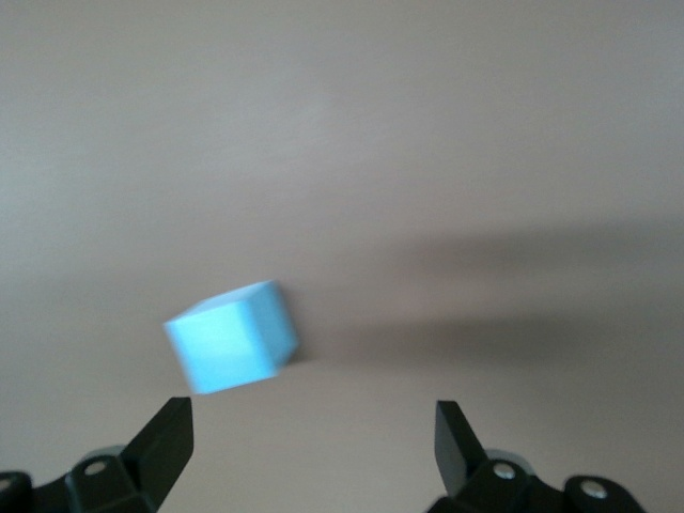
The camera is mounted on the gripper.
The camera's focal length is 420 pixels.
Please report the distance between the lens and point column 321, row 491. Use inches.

Depth: 14.6 inches.

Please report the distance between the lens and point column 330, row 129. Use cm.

30.8 centimetres.

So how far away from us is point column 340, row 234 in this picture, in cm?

Roughly 32.2 centimetres from the viewpoint.

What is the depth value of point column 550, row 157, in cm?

Roughly 28.8 centimetres from the viewpoint.

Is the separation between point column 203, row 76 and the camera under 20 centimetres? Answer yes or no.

No

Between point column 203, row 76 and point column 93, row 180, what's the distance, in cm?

I'd say 13.0 centimetres.

